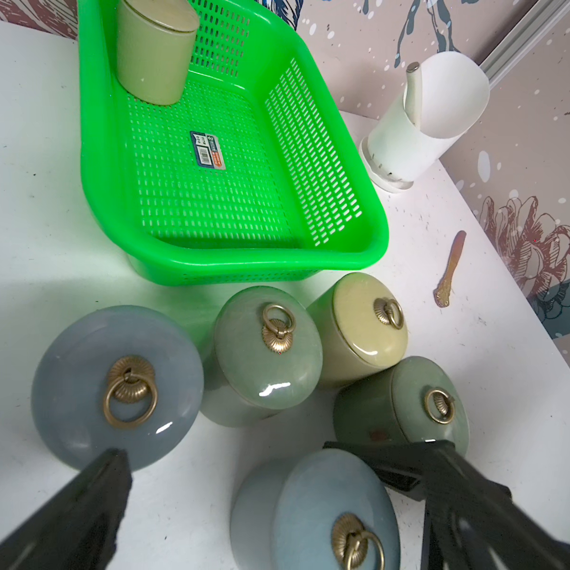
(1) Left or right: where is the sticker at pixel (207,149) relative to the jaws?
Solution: left
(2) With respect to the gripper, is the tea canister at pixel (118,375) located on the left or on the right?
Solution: My answer: left.
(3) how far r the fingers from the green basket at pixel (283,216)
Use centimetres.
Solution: Roughly 32.3 cm.
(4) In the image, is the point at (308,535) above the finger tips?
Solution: No.
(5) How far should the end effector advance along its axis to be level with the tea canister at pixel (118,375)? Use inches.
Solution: Roughly 2.2 in.
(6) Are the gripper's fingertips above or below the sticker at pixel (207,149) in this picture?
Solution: In the picture, the gripper's fingertips are below the sticker at pixel (207,149).
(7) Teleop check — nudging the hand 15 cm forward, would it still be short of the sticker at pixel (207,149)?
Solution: yes
